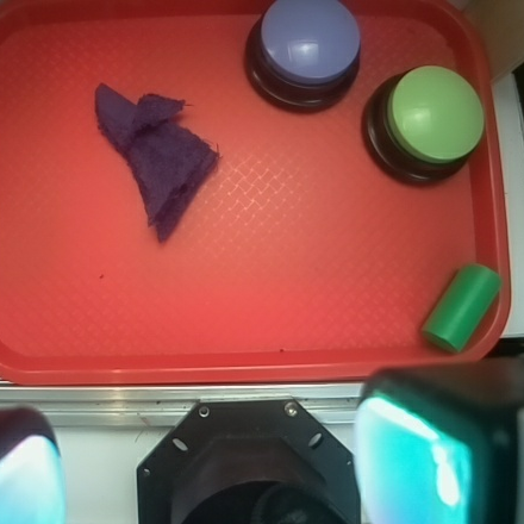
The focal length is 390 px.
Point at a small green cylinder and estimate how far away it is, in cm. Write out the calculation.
Position in the image: (460, 307)
Endpoints: (437, 345), (489, 268)
Size in the image = sqrt((489 - 437)^2 + (345 - 268)^2) = 93 px
Actual size ≈ 6.8 cm
Depth = focal length * actual size / size in the image = 390 * 6.8 / 93 = 28.5 cm
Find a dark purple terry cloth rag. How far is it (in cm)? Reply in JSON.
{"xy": [155, 155], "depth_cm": 28.0}
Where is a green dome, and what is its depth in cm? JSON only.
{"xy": [432, 116], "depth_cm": 27.0}
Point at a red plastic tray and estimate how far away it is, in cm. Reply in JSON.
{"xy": [243, 334], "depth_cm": 29.0}
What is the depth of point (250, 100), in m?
0.301
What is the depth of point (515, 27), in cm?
26.0
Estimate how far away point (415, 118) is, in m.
0.271
